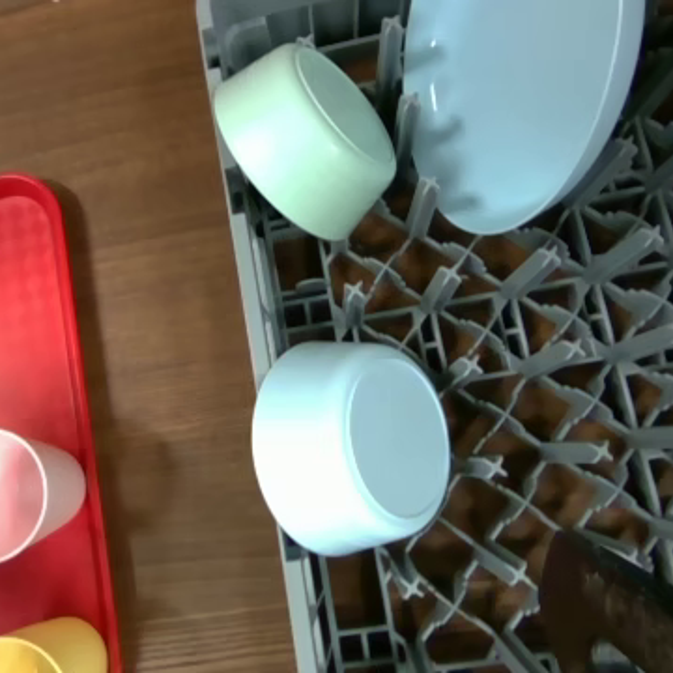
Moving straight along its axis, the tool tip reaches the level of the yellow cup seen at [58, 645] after 0.176m.
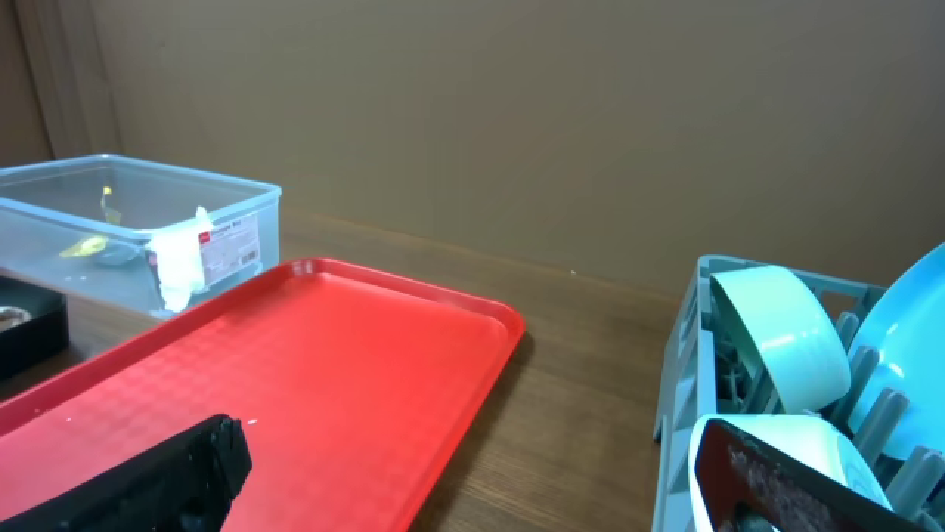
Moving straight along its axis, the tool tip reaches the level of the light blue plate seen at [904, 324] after 0.239m.
